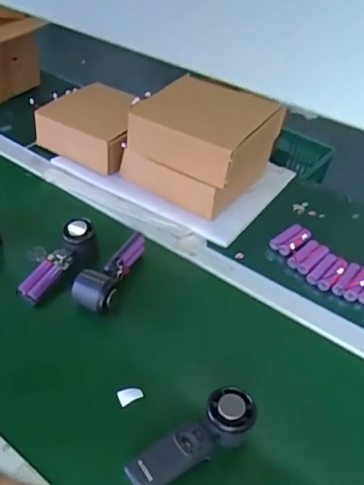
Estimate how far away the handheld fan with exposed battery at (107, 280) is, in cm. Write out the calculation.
Edges: (137, 232), (87, 309)
True size ≈ 14.3 cm
Size in pixels = √((137 − 87)² + (309 − 232)²) = 92 px
Focal length ≈ 480 px
Distance = focal length × true size ÷ size in pixels = 480 × 14.3 ÷ 92 = 74.6 cm
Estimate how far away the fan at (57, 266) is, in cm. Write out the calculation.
Edges: (92, 223), (31, 303)
True size ≈ 15.7 cm
Size in pixels = √((92 − 31)² + (303 − 223)²) = 101 px
Distance = focal length × true size ÷ size in pixels = 480 × 15.7 ÷ 101 = 74.6 cm
